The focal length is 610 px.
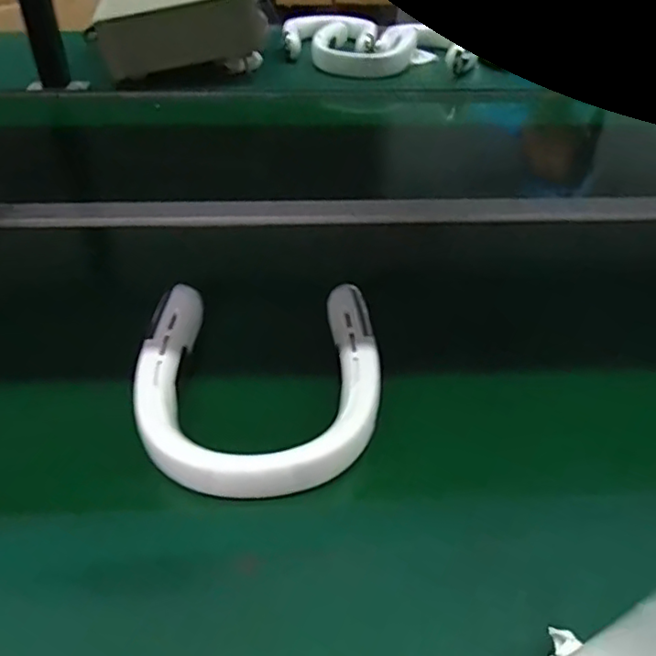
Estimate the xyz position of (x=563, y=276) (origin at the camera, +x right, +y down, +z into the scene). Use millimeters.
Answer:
(486, -107, 1261)

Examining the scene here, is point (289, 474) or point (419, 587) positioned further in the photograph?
point (289, 474)

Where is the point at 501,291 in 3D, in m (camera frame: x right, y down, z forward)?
(0.375, -0.078, 1.318)

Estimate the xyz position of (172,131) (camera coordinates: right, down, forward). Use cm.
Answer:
(-27.1, -34.3, 106.4)

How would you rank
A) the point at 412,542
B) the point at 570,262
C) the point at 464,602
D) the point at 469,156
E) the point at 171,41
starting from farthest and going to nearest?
the point at 469,156, the point at 570,262, the point at 171,41, the point at 412,542, the point at 464,602

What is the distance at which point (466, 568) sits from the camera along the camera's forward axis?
39.1 cm

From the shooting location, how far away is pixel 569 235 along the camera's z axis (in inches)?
48.83

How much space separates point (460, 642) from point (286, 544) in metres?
0.122

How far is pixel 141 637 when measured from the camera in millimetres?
367

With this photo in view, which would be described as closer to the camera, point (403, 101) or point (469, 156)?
point (403, 101)

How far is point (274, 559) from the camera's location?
39.4 centimetres

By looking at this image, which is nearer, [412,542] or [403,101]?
[412,542]

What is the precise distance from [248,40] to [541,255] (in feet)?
2.320

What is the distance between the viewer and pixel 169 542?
395mm

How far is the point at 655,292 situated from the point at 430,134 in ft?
2.496

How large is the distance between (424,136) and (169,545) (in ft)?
5.007

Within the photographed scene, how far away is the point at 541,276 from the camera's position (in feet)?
4.197

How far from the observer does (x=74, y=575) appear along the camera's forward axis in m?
0.389

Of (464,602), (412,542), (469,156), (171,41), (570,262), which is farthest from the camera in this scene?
(469,156)

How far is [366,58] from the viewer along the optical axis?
1.118 meters

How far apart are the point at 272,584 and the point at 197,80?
3.152 ft

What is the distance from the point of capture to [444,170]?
5.739ft

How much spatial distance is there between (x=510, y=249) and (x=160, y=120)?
29.32 inches
